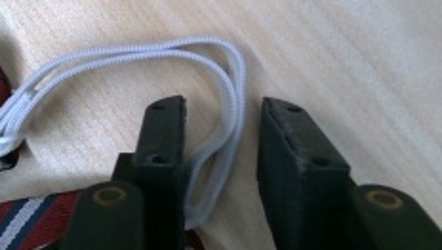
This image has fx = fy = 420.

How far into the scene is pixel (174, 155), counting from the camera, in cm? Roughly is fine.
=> 7 centimeters
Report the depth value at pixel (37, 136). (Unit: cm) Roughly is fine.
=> 11 centimeters
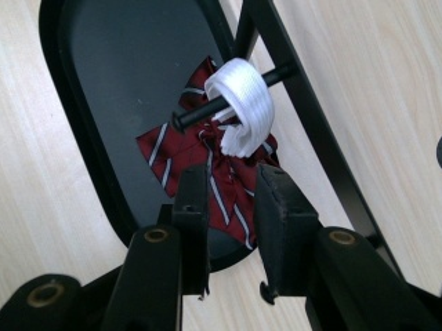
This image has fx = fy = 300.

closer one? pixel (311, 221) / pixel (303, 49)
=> Pixel (311, 221)
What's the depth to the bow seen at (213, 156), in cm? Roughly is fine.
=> 27 centimeters
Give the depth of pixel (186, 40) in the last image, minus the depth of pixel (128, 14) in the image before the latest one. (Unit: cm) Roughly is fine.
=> 17 centimeters
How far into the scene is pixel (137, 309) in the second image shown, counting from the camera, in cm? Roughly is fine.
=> 5 centimeters
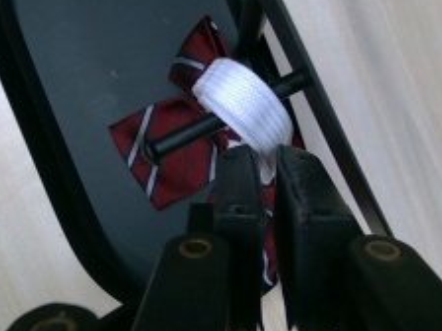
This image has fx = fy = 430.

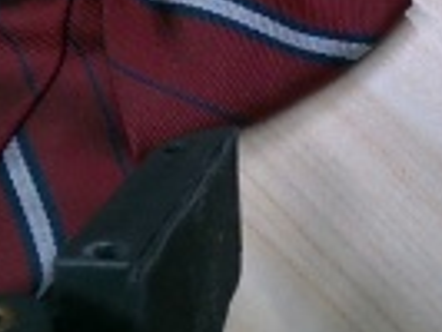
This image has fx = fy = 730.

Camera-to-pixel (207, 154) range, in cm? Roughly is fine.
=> 9 centimeters
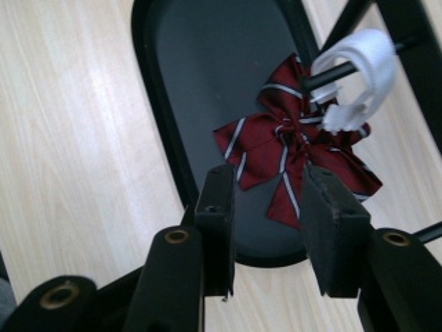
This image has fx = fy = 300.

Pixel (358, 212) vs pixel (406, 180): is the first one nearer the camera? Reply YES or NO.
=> YES
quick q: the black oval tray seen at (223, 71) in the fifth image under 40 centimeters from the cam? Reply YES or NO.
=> YES
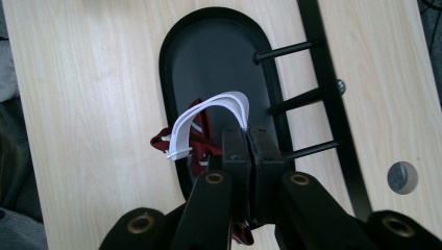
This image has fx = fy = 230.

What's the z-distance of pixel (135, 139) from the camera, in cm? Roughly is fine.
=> 32 centimeters
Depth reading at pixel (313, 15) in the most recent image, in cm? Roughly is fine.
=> 14 centimeters
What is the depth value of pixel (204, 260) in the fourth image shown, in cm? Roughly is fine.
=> 8 centimeters
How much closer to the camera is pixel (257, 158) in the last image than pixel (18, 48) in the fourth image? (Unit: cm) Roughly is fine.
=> 7 centimeters
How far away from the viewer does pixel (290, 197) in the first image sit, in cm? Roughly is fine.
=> 8 centimeters
